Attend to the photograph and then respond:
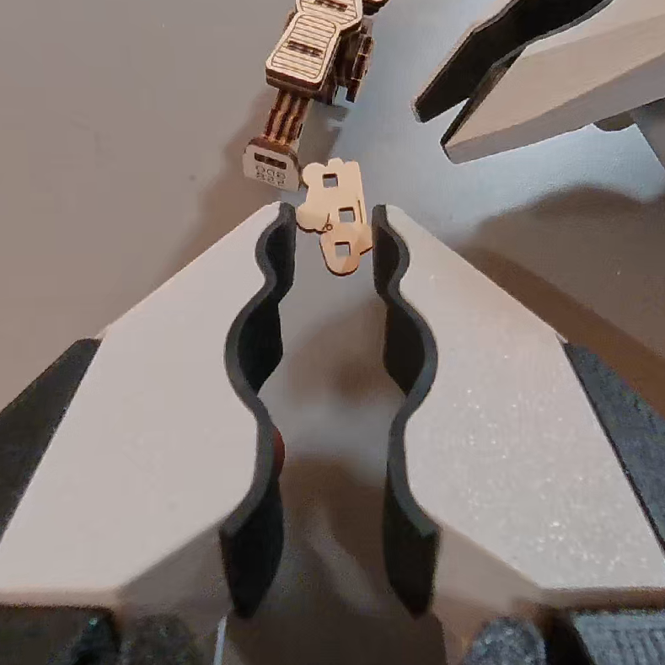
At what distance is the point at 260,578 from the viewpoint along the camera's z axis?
0.077 meters

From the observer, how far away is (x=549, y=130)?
141mm

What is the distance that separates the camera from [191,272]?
109 millimetres

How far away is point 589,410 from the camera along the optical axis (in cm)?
8.4

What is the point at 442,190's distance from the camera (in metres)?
0.209

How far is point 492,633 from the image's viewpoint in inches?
2.45

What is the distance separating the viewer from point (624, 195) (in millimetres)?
215
